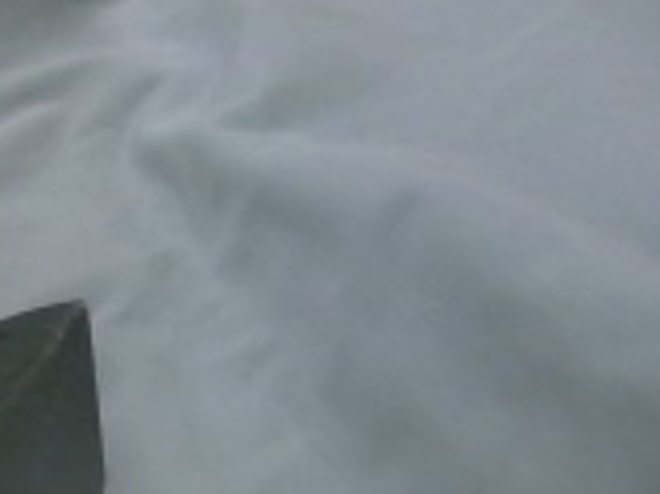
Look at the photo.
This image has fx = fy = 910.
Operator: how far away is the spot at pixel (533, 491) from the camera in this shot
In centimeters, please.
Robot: 15.6 centimetres or so.
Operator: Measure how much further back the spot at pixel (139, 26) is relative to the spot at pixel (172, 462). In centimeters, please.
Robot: The gap is 10.3 centimetres.
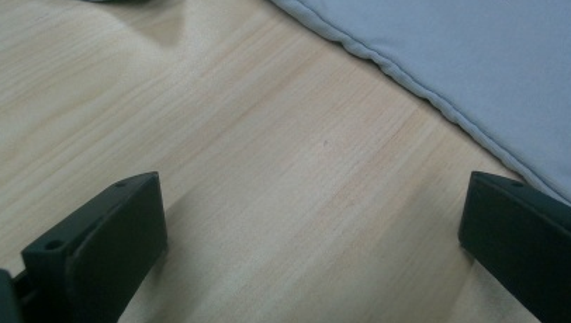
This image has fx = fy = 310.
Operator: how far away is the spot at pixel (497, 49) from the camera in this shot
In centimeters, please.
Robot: 13.4 centimetres or so.
